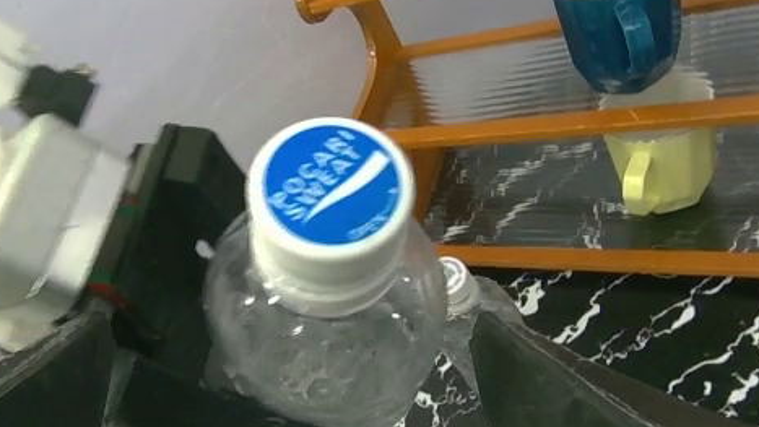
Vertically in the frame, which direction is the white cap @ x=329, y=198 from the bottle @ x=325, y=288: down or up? Up.
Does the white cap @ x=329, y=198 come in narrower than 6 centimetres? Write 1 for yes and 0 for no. 1
